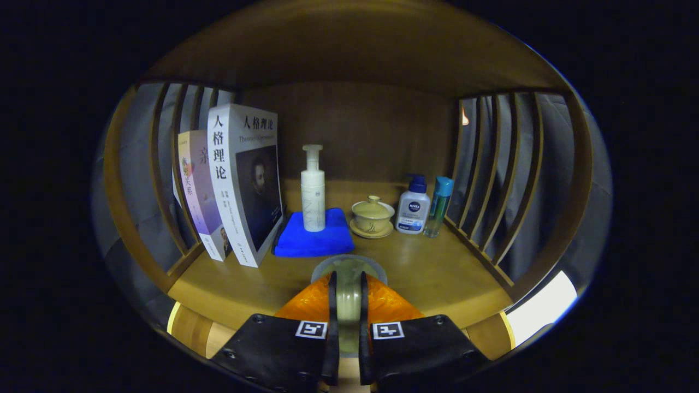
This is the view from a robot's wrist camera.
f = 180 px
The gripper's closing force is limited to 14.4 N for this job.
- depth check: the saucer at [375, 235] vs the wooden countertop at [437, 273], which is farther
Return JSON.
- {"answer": "saucer"}
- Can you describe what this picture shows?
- A gripper reaches into a wooden compartment with slatted sides that holds books, bottles, a blue cloth and a lidded bowl.
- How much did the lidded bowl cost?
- The photo can't tell us what the lidded bowl cost.
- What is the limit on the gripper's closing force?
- The closing force is limited to 14.4 N.
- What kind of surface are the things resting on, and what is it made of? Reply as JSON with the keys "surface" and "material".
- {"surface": "shelf", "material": "wood"}
